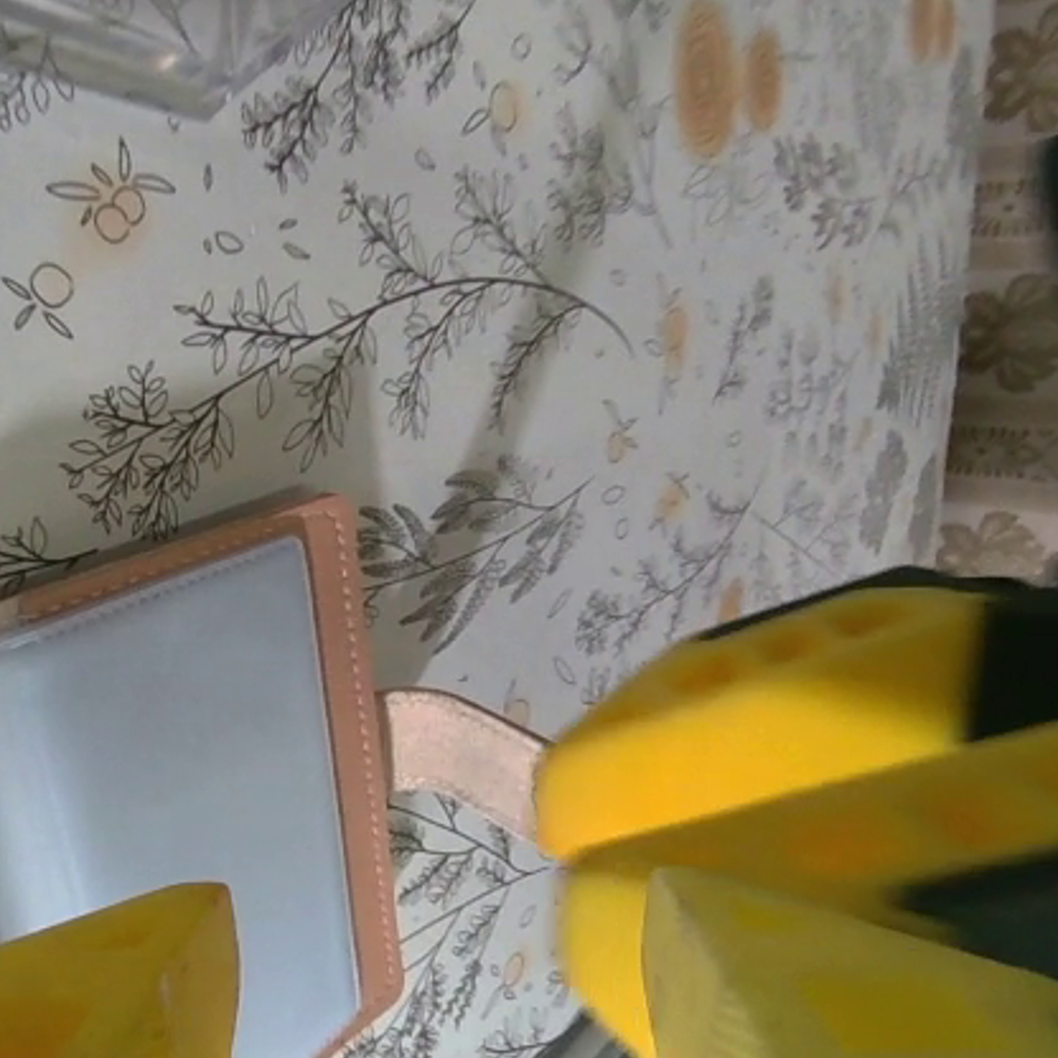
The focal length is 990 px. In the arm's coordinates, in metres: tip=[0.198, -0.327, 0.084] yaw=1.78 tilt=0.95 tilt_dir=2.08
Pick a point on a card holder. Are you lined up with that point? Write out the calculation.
Card holder: pixel (184, 817)
Where the gripper would land, going straight down: (81, 775)
Offset right in the image ≈ 0.016 m
Offset up in the image ≈ -0.013 m
Image right, in the arm's axes = (cos(yaw), sin(yaw)) = (cos(1.78), sin(1.78)) = (-0.208, 0.978)
Image up, in the arm's axes = (-sin(yaw), cos(yaw)) = (-0.978, -0.208)
Move = offset right × image right + offset up × image up = 0.016 × (-0.208, 0.978) + (-0.013) × (-0.978, -0.208) = (0.009, 0.018) m
Goal = tip + move = (0.198, -0.327) + (0.009, 0.018) = (0.207, -0.309) m
Distance to move = √(0.009² + 0.018²) = 0.02012 m
Lined up (within 0.02 m)? 0.02012 ≥ 0.02, so no
